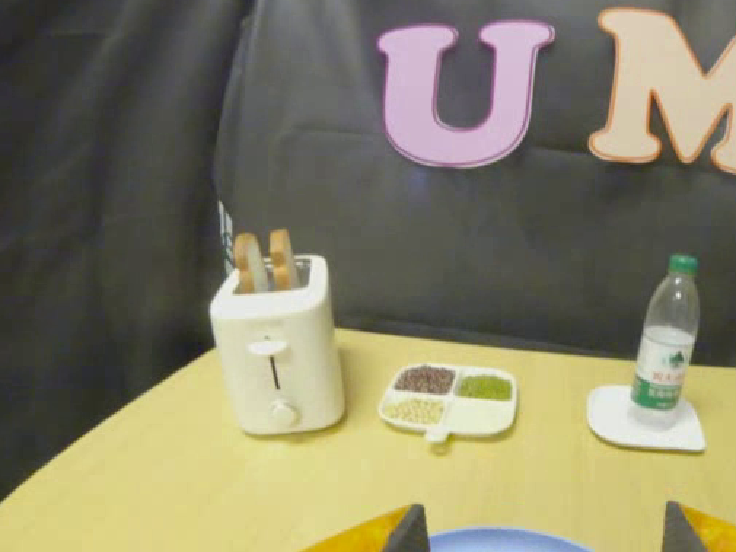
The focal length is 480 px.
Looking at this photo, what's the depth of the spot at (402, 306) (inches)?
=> About 33.6 inches from the camera.
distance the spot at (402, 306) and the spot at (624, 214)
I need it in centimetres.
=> Looks like 42.1 centimetres.
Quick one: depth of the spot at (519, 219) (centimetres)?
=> The camera is 73.8 centimetres from the spot at (519, 219).
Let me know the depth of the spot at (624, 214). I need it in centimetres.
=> Roughly 66.7 centimetres from the viewpoint.
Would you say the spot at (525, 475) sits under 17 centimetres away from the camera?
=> no
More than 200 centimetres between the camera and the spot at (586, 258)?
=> no
